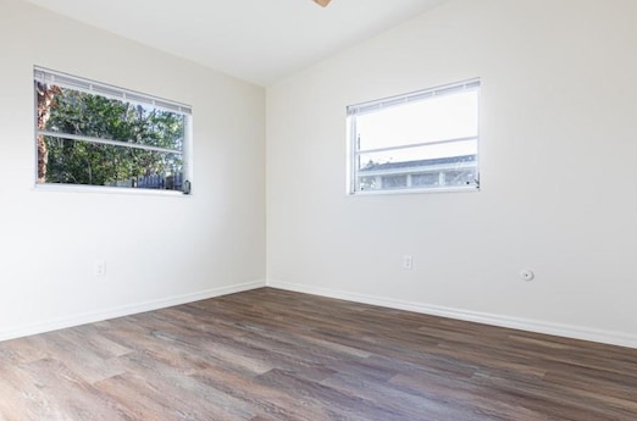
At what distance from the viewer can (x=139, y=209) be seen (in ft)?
11.3

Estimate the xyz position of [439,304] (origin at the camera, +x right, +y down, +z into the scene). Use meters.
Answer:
(1.03, 0.80, 3.24)

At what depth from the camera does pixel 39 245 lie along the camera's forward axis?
112 inches

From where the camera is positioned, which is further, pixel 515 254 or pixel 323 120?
pixel 323 120

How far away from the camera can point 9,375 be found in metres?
2.07

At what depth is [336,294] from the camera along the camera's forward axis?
395cm

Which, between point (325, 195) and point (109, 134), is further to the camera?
point (325, 195)

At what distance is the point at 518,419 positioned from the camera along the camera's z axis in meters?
1.60

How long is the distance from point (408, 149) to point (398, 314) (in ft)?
4.89

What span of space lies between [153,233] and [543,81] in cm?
345

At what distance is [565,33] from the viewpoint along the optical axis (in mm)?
2660

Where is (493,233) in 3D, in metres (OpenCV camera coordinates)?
(1.37, 0.18, 2.98)

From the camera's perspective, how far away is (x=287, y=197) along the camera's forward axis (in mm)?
4408

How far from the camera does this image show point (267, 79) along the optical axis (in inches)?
174

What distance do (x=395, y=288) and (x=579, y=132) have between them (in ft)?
6.18

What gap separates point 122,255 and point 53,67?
1560 mm

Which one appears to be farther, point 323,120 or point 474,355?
point 323,120

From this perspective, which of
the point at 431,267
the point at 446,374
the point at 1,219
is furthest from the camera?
the point at 431,267

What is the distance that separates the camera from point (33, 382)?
198cm

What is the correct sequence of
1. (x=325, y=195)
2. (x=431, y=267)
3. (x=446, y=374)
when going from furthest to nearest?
(x=325, y=195)
(x=431, y=267)
(x=446, y=374)

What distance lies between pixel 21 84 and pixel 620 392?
411 centimetres

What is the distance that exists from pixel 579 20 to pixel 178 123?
3438mm

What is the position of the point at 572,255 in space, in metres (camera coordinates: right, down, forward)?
(1.76, 0.31, 2.64)
